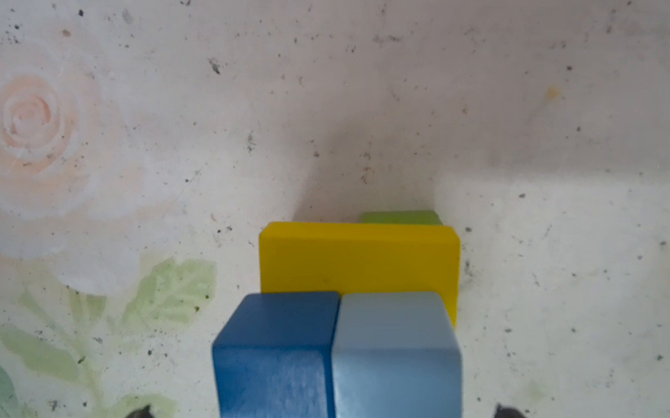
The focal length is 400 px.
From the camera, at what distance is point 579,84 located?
0.14m

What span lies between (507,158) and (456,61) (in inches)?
1.54

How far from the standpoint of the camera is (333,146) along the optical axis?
15.8 centimetres

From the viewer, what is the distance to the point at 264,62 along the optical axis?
0.505ft

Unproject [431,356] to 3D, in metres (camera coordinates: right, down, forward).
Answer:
(0.022, 0.031, 0.092)

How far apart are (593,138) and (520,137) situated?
25 mm

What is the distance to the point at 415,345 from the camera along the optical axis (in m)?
0.09

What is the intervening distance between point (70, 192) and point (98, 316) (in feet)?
0.18

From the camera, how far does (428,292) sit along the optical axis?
0.388 feet

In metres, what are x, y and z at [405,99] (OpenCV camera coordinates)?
(0.027, -0.038, 0.152)

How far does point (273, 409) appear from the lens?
0.323ft

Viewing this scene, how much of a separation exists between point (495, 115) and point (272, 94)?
0.09 metres

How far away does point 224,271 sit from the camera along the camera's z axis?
6.87 inches

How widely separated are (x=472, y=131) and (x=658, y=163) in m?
0.07

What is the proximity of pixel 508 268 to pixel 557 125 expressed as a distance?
5.4cm

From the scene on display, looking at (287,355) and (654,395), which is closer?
(287,355)

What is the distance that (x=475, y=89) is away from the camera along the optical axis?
14.9cm

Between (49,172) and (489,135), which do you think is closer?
(489,135)

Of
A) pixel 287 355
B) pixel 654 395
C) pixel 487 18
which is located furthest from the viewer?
pixel 654 395

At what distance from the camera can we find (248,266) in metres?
0.17

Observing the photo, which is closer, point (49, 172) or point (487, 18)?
point (487, 18)

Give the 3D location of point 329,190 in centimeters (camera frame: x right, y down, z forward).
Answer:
(-0.2, -0.7, 16.2)

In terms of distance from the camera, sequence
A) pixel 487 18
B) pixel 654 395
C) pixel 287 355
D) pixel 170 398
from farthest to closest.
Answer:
1. pixel 170 398
2. pixel 654 395
3. pixel 487 18
4. pixel 287 355
